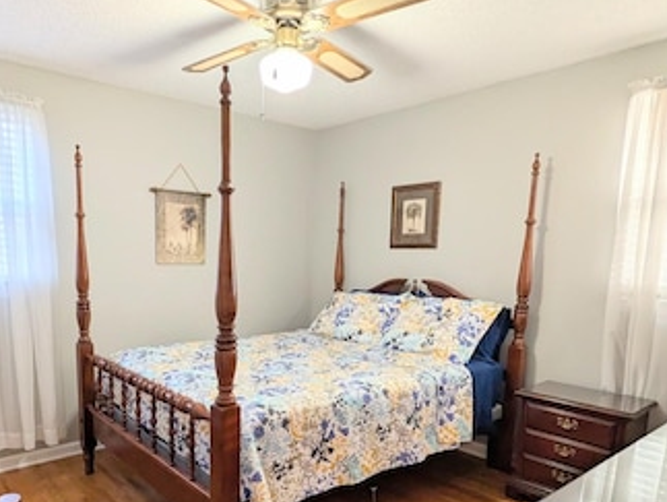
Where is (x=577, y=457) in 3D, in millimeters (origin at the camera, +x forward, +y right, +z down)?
(2764, 1236, 1087)

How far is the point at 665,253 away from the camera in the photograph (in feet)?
9.65

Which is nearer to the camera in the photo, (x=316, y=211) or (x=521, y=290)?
(x=521, y=290)

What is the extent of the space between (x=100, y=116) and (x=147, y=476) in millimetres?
2338

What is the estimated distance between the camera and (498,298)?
3595mm

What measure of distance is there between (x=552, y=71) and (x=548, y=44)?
16.6 inches

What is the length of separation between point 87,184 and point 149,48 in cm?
99

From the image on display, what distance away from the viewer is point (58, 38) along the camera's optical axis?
272 cm

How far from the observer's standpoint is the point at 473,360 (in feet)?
10.8

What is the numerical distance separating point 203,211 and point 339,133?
1.41 metres

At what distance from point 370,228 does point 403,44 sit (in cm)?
166

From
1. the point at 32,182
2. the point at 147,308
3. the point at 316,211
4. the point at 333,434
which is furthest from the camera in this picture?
the point at 316,211

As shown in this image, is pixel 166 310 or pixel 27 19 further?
pixel 166 310

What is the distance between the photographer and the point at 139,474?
2.38 meters

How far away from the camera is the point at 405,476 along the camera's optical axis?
3.24 meters

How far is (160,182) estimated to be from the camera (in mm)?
3735

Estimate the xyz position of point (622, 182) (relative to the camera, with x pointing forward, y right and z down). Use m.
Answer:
(3.09, 1.49, -0.32)

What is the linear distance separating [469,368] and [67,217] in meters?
2.66

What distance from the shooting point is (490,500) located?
9.71 feet

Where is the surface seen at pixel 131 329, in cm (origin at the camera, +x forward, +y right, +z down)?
(356, -146, 57)

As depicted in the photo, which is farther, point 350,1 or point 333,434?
point 333,434

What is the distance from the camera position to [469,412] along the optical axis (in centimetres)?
304

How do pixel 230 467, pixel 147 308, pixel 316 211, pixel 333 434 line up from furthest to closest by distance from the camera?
pixel 316 211 > pixel 147 308 > pixel 333 434 > pixel 230 467
